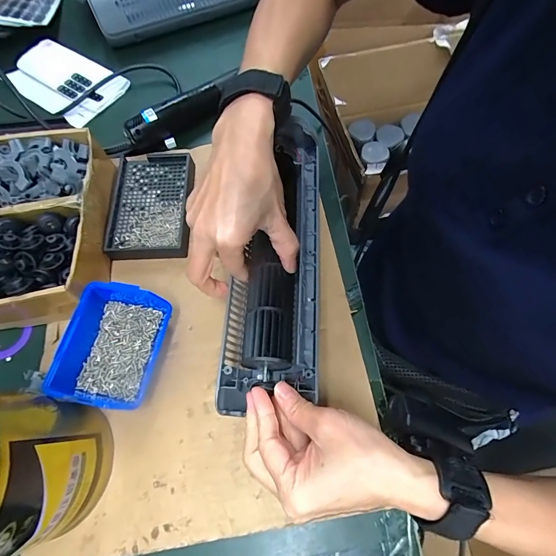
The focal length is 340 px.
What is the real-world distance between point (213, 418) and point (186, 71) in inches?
20.46

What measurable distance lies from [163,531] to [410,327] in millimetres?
301

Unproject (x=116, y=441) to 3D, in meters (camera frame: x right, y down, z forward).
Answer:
(-0.151, 0.152, 0.317)

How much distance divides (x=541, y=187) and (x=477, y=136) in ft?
0.188

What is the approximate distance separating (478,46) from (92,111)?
0.499 meters

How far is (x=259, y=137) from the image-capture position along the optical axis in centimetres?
25.9

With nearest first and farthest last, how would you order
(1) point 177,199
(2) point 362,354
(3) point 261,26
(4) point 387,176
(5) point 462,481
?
(5) point 462,481, (3) point 261,26, (2) point 362,354, (1) point 177,199, (4) point 387,176

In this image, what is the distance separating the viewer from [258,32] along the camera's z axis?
288 millimetres

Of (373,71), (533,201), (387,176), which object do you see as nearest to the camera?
(533,201)

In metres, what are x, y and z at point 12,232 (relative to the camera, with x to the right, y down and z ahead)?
(-0.269, -0.046, 0.344)

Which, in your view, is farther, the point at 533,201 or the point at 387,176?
the point at 387,176

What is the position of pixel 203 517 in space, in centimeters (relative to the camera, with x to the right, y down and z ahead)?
(-6.4, 20.6, 29.3)

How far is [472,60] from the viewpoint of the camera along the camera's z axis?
21.2 cm

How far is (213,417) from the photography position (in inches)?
12.83

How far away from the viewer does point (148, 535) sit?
290 millimetres

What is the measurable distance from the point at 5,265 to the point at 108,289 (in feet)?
0.295

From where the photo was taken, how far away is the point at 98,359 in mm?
341

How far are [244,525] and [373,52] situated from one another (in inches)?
38.37

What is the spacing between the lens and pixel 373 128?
975 millimetres

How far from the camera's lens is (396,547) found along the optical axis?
0.916 feet

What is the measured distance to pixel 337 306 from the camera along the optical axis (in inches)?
14.22

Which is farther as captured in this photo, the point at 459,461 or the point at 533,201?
the point at 459,461
